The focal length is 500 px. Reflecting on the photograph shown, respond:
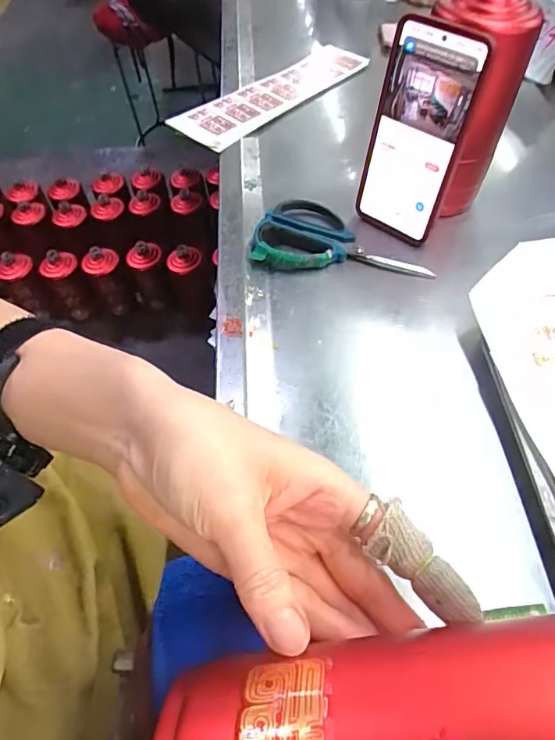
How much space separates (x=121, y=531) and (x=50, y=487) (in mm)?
66

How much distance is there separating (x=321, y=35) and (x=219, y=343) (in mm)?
874

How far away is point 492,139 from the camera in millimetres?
438

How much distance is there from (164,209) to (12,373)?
3.342 feet

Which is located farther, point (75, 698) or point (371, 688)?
point (75, 698)

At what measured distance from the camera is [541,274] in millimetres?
392

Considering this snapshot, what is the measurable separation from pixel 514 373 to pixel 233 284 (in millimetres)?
239

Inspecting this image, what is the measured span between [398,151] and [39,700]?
1.525 ft

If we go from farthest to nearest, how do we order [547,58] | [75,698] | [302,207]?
1. [547,58]
2. [302,207]
3. [75,698]

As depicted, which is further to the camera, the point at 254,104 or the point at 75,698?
the point at 254,104

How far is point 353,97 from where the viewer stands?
2.305ft

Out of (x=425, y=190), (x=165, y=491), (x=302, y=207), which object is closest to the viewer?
(x=165, y=491)

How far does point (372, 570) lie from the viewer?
223 millimetres

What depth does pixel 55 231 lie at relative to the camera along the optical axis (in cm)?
120.6

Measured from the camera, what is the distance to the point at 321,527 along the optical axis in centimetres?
22.6

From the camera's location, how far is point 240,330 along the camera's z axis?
406mm

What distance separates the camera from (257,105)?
60.5cm

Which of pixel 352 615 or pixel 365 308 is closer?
pixel 352 615

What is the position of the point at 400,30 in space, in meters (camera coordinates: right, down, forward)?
(0.096, -0.265, 0.385)

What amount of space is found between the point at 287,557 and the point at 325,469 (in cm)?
4.6

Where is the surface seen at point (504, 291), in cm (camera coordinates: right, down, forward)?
(18.0, -6.2, 38.6)

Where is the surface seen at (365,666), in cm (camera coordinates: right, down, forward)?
(3.2, 10.8, 18.0)

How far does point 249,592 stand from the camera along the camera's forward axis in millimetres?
197
